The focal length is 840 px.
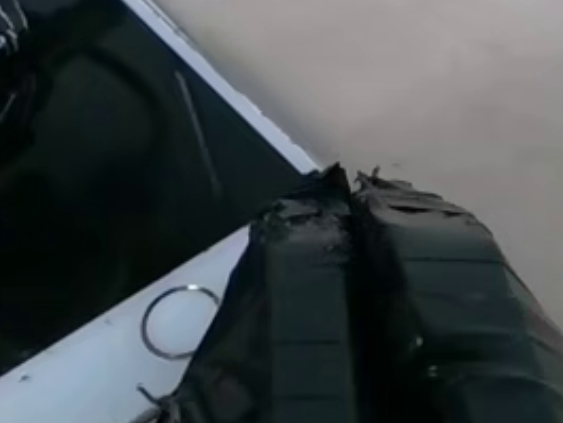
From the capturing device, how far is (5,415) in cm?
10.3

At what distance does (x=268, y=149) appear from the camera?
0.411ft

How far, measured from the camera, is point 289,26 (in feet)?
0.468

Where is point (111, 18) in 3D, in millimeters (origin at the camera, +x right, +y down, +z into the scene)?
(-30, -34, 144)

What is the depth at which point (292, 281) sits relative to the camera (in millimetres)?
70

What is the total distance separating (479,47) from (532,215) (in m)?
0.033

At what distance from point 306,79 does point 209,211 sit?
1.21 inches

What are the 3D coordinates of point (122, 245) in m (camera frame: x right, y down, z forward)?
(-0.022, 0.005, 0.115)

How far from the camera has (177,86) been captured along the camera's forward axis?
134 mm

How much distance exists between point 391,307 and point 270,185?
0.053 meters

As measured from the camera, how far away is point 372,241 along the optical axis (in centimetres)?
7.9

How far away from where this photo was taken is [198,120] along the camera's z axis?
0.425 feet

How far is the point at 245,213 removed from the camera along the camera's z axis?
0.117 metres

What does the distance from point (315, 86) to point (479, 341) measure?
76 millimetres

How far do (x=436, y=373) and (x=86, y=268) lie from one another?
6.4 cm

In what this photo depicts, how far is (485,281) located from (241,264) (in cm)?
2.3

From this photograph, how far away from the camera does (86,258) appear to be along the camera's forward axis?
114mm

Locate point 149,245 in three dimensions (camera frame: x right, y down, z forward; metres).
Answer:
(-0.018, 0.004, 0.115)
